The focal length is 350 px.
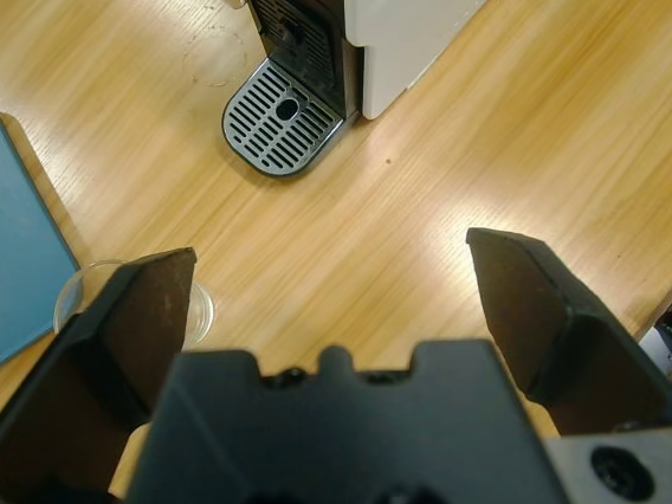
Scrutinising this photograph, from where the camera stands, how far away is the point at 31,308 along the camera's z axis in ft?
0.989

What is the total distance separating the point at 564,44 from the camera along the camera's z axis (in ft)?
1.013

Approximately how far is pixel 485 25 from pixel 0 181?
0.457m

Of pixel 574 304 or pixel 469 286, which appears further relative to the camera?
pixel 469 286

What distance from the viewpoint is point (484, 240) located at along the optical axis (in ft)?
0.368

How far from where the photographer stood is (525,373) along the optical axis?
8.7cm

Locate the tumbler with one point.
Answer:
(193, 303)

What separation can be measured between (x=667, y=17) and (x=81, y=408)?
481 mm

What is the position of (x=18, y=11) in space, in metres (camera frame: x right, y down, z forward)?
(-0.313, -0.238, 0.342)

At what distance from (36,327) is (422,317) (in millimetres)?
335

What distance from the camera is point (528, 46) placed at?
31.0 cm

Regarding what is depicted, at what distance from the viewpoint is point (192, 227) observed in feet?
1.002

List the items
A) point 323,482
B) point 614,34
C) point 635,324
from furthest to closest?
point 614,34 > point 635,324 > point 323,482

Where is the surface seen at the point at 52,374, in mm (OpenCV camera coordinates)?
(-53, 23, 63)

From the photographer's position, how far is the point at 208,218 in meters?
0.306

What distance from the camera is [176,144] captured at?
31.6cm

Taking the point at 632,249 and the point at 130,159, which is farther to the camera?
the point at 130,159
